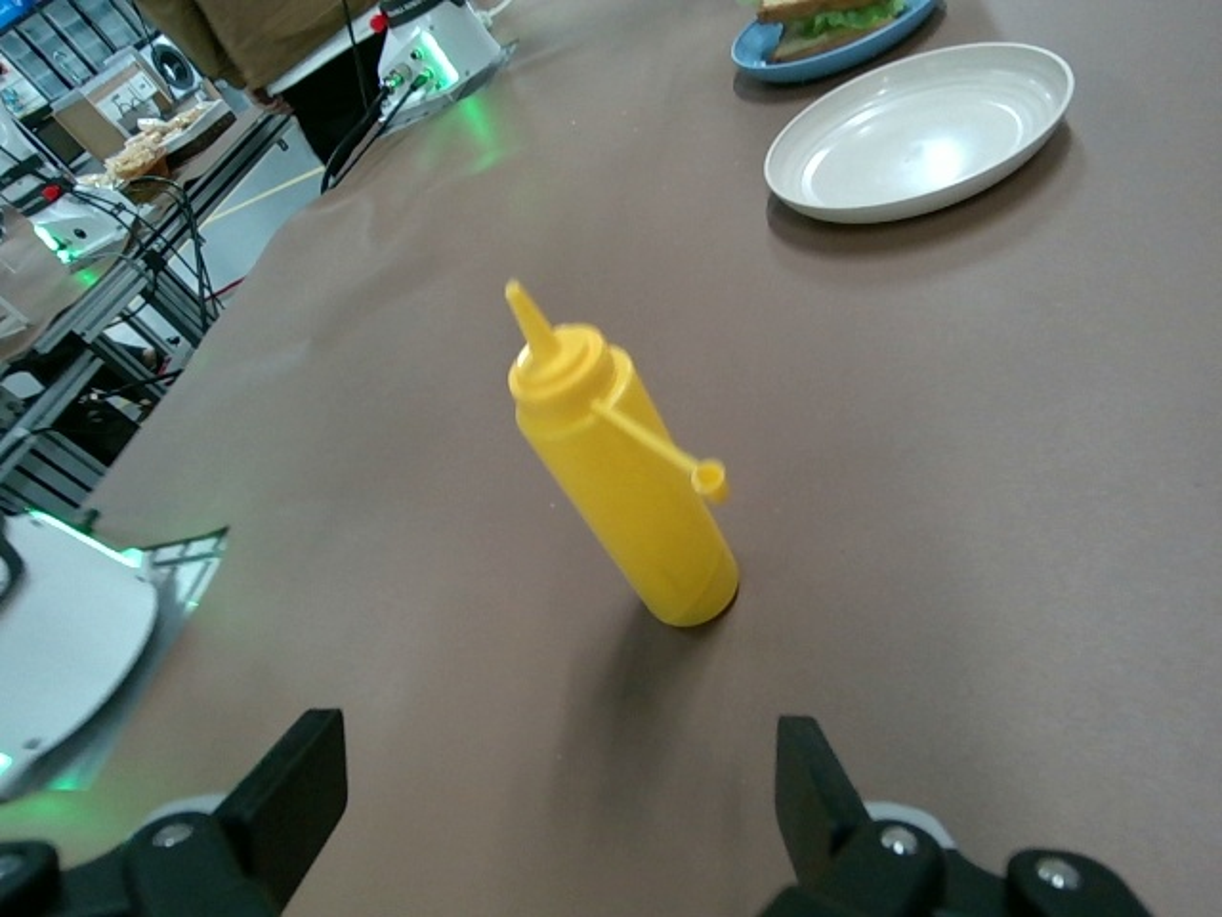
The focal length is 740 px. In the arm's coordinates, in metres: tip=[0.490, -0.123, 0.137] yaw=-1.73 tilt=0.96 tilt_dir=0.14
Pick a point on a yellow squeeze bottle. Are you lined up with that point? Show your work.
Yellow squeeze bottle: at (587, 415)
Spot straight below the gripper: (752, 895)
Offset right in the image: about -0.002 m
Offset up in the image: about 0.118 m
Image right, in the arm's axes = (cos(yaw), sin(yaw)) = (cos(-1.73), sin(-1.73)) = (-0.159, -0.987)
Image up, in the arm's axes = (-sin(yaw), cos(yaw)) = (0.987, -0.159)
Move = offset right * image right + offset up * image up = -0.002 * (-0.159, -0.987) + 0.118 * (0.987, -0.159) = (0.117, -0.017) m
Target = tip + move = (0.490, -0.123) + (0.117, -0.017) = (0.607, -0.140) m
Length of the move = sqrt(0.117^2 + (-0.017)^2) = 0.118 m
Lined up (within 0.02 m)? 0.118 >= 0.02, so no
